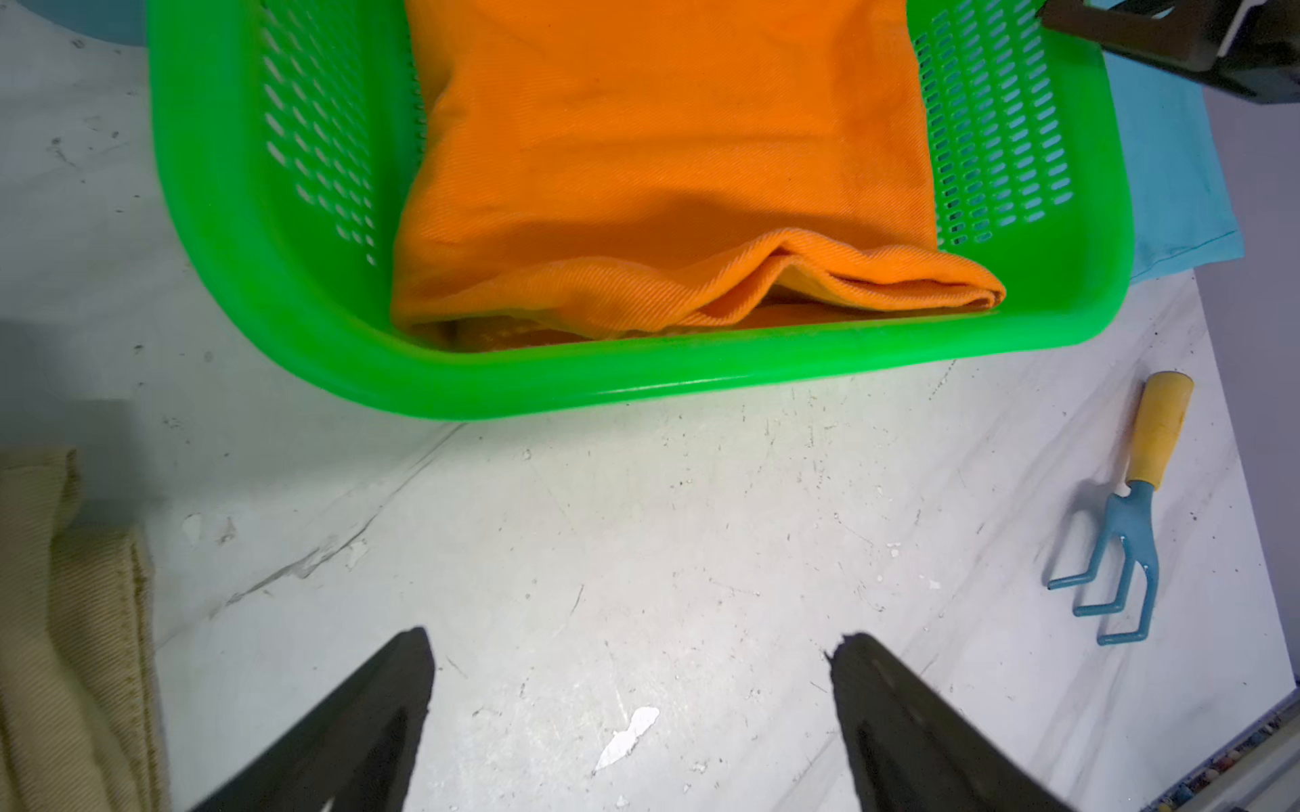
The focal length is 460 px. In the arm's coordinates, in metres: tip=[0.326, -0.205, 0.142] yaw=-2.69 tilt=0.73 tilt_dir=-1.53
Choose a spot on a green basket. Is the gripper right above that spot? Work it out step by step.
Green basket: pixel (286, 91)
Going straight down, the gripper lands at: (555, 569)
Gap right in the image ≈ -0.090 m
Gap up in the image ≈ 0.135 m
Image right, in the arm's axes = (cos(yaw), sin(yaw)) = (cos(-2.69), sin(-2.69)) = (-0.900, -0.436)
Image up, in the arm's axes = (-sin(yaw), cos(yaw)) = (0.436, -0.900)
Move = gap right · image right + gap up · image up = -0.090 · (-0.900, -0.436) + 0.135 · (0.436, -0.900) = (0.140, -0.082) m
Goal = tip + move = (0.326, -0.205) + (0.140, -0.082) = (0.466, -0.287) m
Length of the move = √(0.140² + (-0.082)²) = 0.162 m
Lined up (within 0.02 m)? 0.162 ≥ 0.02, so no
